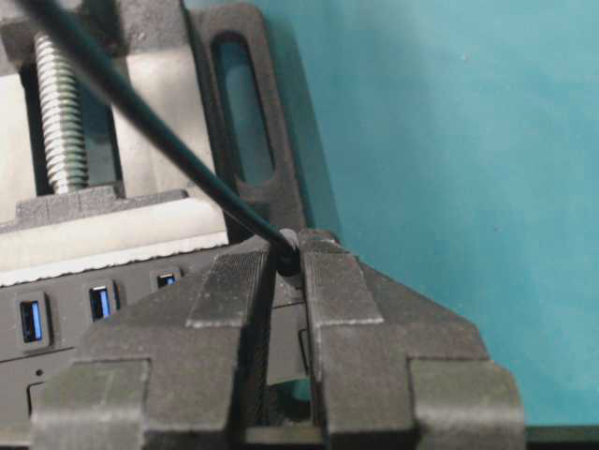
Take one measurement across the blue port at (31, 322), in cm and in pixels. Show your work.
Actual size ≈ 1.2 cm
Edges: (29, 302), (33, 341)
Size in pixels = √((33 - 29)² + (341 - 302)²) = 39 px
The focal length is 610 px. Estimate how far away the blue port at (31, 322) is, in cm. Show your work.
Distance from the camera = focal length × actual size / size in pixels = 610 × 1.2 / 39 = 18.8 cm
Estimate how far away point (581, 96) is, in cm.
27.8
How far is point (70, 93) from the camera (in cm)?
22.2
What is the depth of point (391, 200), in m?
0.26
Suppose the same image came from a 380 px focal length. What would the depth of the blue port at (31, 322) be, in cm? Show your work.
Distance from the camera = focal length × actual size / size in pixels = 380 × 1.2 / 39 = 11.7 cm
